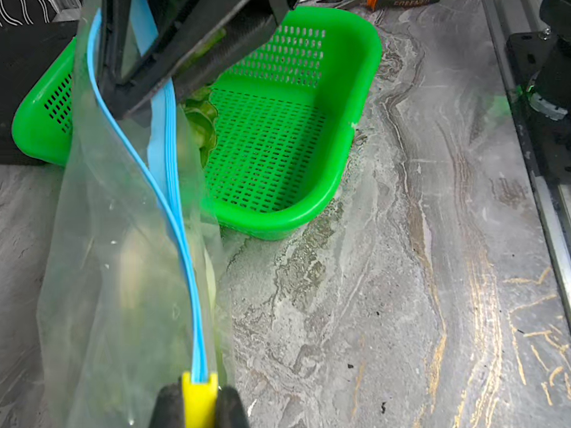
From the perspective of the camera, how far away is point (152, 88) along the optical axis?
15.4 centimetres

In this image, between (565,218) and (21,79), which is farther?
(21,79)

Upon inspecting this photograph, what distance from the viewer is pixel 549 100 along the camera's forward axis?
17.80 inches

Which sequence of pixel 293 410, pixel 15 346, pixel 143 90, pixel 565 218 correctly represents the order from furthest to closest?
pixel 565 218 → pixel 15 346 → pixel 293 410 → pixel 143 90

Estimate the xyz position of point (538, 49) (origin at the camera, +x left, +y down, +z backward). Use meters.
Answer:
(-0.284, -0.181, -0.508)

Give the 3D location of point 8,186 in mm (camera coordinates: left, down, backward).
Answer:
(379, -35, -459)

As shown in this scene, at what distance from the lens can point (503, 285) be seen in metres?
0.382

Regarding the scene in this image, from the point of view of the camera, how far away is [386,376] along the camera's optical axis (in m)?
0.346

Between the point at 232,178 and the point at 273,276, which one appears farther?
the point at 232,178

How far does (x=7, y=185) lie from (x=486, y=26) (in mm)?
667

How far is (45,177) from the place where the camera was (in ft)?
1.519

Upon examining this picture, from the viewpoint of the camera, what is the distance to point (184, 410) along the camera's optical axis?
3.16 inches

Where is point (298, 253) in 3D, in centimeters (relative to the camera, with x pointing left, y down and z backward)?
(-0.9, 3.6, -40.2)

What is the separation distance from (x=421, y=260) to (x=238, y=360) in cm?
19.0

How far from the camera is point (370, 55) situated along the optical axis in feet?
1.291

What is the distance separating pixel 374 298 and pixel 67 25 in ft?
1.822

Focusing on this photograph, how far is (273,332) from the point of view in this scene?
363mm

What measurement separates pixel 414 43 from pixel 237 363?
0.444 meters

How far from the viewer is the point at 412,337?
0.361 meters

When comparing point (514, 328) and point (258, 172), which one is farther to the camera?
point (258, 172)

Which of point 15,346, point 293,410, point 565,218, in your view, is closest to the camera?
point 293,410

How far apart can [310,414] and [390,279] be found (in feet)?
0.443

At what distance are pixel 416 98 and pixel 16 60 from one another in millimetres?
553
